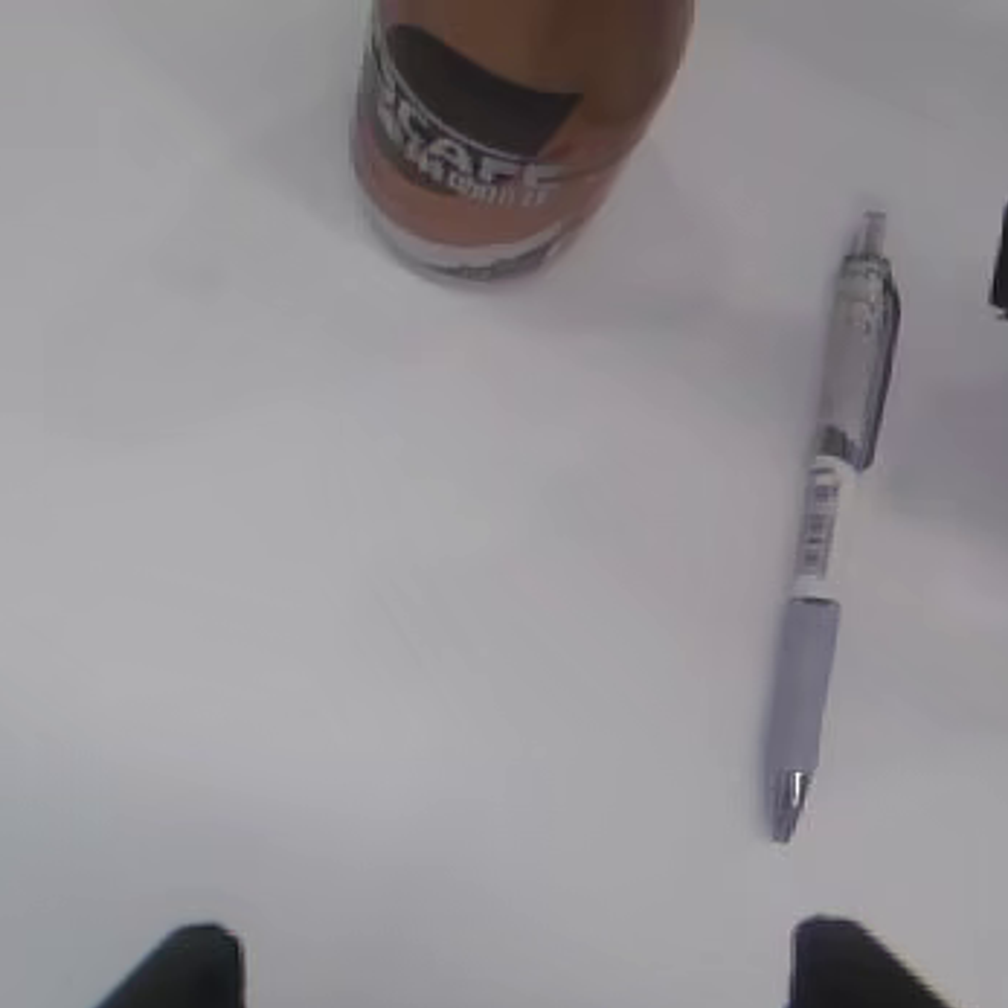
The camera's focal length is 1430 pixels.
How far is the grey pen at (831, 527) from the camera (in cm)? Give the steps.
True size ≈ 14.4 cm
Edges: (782, 841), (882, 213)
Size in the image = sqrt((882 - 782)^2 + (841 - 213)^2) = 636 px
Depth = focal length * true size / size in the image = 1430 * 14.4 / 636 = 32.4 cm
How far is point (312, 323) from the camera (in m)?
0.301
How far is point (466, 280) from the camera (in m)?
0.308
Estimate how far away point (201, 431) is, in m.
0.294
